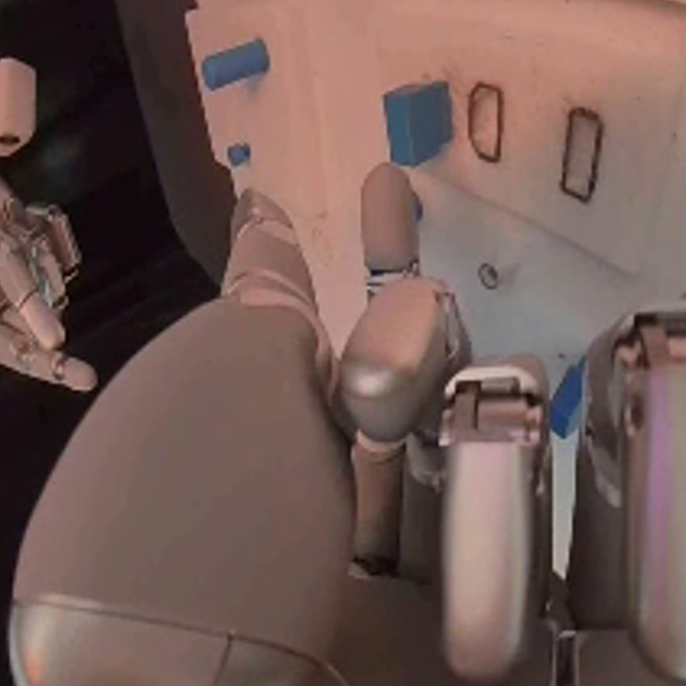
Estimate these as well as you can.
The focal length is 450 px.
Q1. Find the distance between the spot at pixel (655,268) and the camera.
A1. 122 millimeters

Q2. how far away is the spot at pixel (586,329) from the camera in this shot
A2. 155 millimeters

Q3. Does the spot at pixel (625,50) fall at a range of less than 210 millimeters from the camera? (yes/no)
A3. yes

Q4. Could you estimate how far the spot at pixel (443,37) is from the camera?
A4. 144 millimeters

